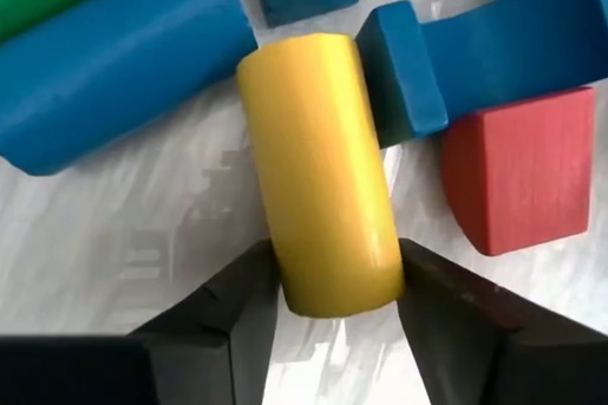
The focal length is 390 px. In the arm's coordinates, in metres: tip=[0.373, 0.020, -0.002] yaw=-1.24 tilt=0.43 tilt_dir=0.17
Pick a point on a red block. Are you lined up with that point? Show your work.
Red block: pixel (518, 168)
Where the gripper would land: (330, 257)
Error right in the image ~ 0.043 m
Error up in the image ~ 0.023 m
Image right, in the arm's axes = (cos(yaw), sin(yaw)) = (cos(-1.24), sin(-1.24)) = (0.325, -0.946)
Image up, in the arm's axes = (-sin(yaw), cos(yaw)) = (0.946, 0.325)
Move = error right * image right + error up * image up = 0.043 * (0.325, -0.946) + 0.023 * (0.946, 0.325) = (0.036, -0.033) m
New position = tip + move = (0.373, 0.020) + (0.036, -0.033) = (0.409, -0.013) m
Length of the move = sqrt(0.036**2 + (-0.033)**2) = 0.049 m
Lined up (within 0.02 m)? 0.049 >= 0.02, so no
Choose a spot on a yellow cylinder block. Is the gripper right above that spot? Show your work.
Yellow cylinder block: pixel (318, 157)
Where the gripper would land: (330, 257)
Error right in the image ~ -0.008 m
Error up in the image ~ 0.024 m
Image right, in the arm's axes = (cos(yaw), sin(yaw)) = (cos(-1.24), sin(-1.24)) = (0.325, -0.946)
Image up, in the arm's axes = (-sin(yaw), cos(yaw)) = (0.946, 0.325)
Move = error right * image right + error up * image up = -0.008 * (0.325, -0.946) + 0.024 * (0.946, 0.325) = (0.020, 0.015) m
New position = tip + move = (0.373, 0.020) + (0.020, 0.015) = (0.393, 0.035) m
Length of the move = sqrt(0.020**2 + 0.015**2) = 0.025 m
Lined up (within 0.02 m)? 0.025 >= 0.02, so no
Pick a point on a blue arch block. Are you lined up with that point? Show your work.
Blue arch block: pixel (507, 45)
Where the gripper would land: (330, 257)
Error right in the image ~ 0.045 m
Error up in the image ~ 0.058 m
Image right, in the arm's axes = (cos(yaw), sin(yaw)) = (cos(-1.24), sin(-1.24)) = (0.325, -0.946)
Image up, in the arm's axes = (-sin(yaw), cos(yaw)) = (0.946, 0.325)
Move = error right * image right + error up * image up = 0.045 * (0.325, -0.946) + 0.058 * (0.946, 0.325) = (0.069, -0.024) m
New position = tip + move = (0.373, 0.020) + (0.069, -0.024) = (0.442, -0.004) m
Length of the move = sqrt(0.069**2 + (-0.024)**2) = 0.073 m
Lined up (within 0.02 m)? 0.073 >= 0.02, so no
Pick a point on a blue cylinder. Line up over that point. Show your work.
Blue cylinder: pixel (93, 76)
Where the gripper would land: (330, 257)
Error right in the image ~ -0.053 m
Error up in the image ~ 0.039 m
Image right, in the arm's axes = (cos(yaw), sin(yaw)) = (cos(-1.24), sin(-1.24)) = (0.325, -0.946)
Image up, in the arm's axes = (-sin(yaw), cos(yaw)) = (0.946, 0.325)
Move = error right * image right + error up * image up = -0.053 * (0.325, -0.946) + 0.039 * (0.946, 0.325) = (0.020, 0.063) m
New position = tip + move = (0.373, 0.020) + (0.020, 0.063) = (0.393, 0.083) m
Length of the move = sqrt(0.020**2 + 0.063**2) = 0.066 m
Lined up to begin with (within 0.02 m)? 0.066 >= 0.02, so no
